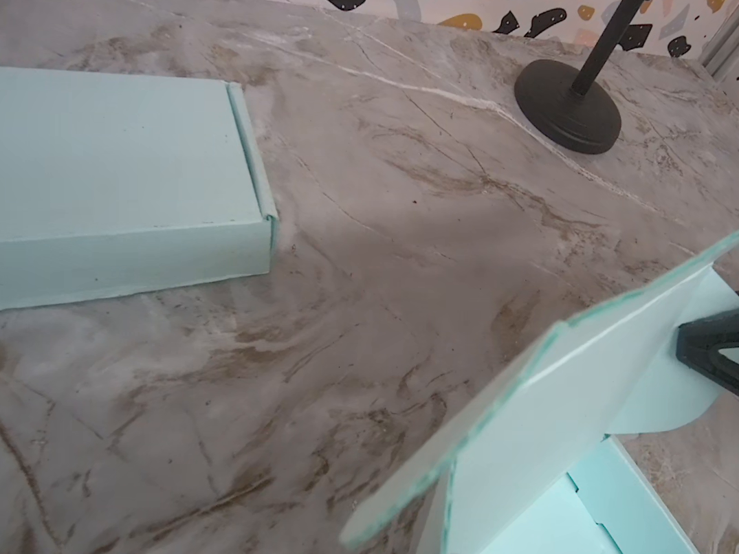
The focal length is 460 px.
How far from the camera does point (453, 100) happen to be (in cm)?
42.7

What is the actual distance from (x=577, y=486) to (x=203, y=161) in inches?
10.24

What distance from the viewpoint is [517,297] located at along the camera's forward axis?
12.41 inches

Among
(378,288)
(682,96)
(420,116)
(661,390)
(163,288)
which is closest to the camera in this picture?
(661,390)

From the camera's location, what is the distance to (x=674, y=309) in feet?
0.54

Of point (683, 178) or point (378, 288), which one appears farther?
point (683, 178)

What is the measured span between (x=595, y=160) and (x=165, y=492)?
42.4cm

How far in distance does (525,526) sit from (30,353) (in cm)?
24.9

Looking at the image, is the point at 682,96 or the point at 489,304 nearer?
the point at 489,304

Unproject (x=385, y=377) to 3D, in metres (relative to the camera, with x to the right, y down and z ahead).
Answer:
(0.011, 0.054, 0.262)

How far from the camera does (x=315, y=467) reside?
8.96 inches

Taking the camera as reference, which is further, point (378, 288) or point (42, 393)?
point (378, 288)

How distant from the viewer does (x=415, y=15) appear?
516 millimetres

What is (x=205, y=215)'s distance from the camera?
9.73 inches

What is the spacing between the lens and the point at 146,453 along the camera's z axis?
0.22 m

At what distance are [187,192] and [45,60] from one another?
165mm

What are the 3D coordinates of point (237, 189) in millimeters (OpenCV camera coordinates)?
(-66, -41, 262)

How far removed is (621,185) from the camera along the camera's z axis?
1.375 ft

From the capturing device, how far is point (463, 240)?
334 millimetres

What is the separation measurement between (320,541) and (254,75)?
30.9 centimetres

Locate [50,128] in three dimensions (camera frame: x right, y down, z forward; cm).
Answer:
(-14.8, -6.4, 25.6)

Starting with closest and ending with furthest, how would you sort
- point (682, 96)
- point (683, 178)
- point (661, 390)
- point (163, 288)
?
point (661, 390) < point (163, 288) < point (683, 178) < point (682, 96)

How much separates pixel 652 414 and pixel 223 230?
0.23 meters
